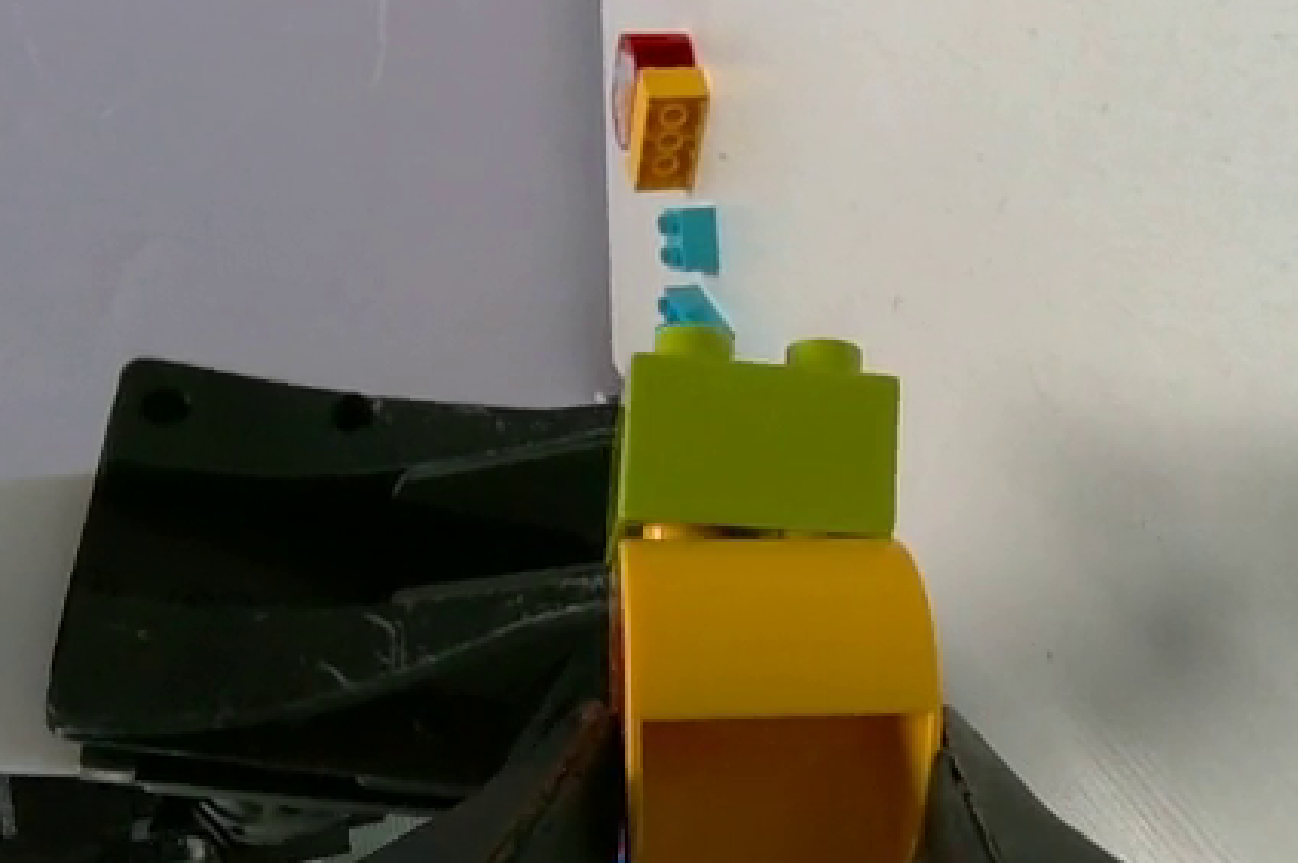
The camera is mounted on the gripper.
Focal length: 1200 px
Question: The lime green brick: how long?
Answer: 31 mm

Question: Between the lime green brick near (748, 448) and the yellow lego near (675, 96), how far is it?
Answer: 512 mm

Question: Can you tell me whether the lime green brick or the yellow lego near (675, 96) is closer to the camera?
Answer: The lime green brick

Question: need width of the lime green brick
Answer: 19 mm

